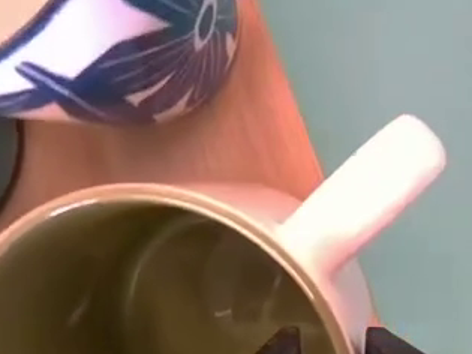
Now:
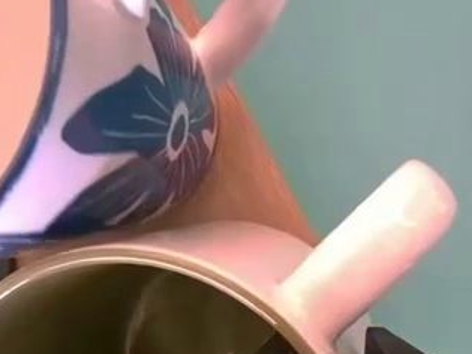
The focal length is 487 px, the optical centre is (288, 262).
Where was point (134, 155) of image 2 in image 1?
[167, 24]
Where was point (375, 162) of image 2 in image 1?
[381, 119]
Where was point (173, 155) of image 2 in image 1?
[198, 44]
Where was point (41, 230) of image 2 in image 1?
[72, 78]
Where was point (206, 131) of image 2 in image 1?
[229, 35]
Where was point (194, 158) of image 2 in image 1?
[215, 59]
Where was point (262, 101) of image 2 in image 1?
[278, 44]
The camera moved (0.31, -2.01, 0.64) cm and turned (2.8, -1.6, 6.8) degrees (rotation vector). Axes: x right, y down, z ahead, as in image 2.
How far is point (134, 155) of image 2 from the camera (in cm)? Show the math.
Same point in image 1: (167, 24)
Lens distortion: small
With the camera's turn undone = (167, 24) rotated by (-2.8, 1.6, -6.8) degrees = (159, 69)
Disparity in y = 69 - 155 = -86 px
Pixels from centre = 69 - 262 = -193 px
Depth = (focal length * move down - pixels from centre * move ahead) / disparity = (487 * (-2.01) - (-193) * 0.64) / (-86) = (-978.87 - (-123.52)) / (-86) = -855.35 / (-86) = 9.9 cm
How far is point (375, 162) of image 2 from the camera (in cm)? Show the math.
Same point in image 1: (381, 119)
Lens distortion: small
With the camera's turn undone = (381, 119) rotated by (-2.8, 1.6, -6.8) degrees = (378, 133)
Disparity in y = 133 - 162 = -29 px
Pixels from centre = 133 - 262 = -129 px
Depth = (focal length * move down - pixels from centre * move ahead) / disparity = (487 * (-2.01) - (-129) * 0.64) / (-29) = (-978.87 - (-82.56)) / (-29) = -896.31 / (-29) = 30.9 cm
